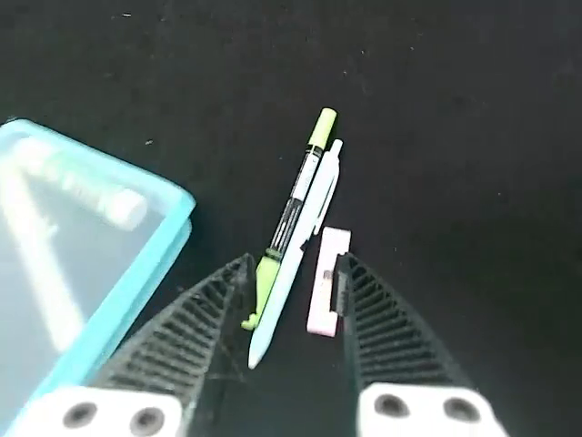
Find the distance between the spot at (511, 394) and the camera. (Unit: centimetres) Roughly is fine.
25 cm
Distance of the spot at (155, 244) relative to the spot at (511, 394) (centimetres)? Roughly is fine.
23 cm
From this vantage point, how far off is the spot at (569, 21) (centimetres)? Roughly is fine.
27 cm
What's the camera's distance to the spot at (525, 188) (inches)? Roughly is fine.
10 in
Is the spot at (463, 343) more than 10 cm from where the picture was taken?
Yes
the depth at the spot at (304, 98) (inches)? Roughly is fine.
10 in
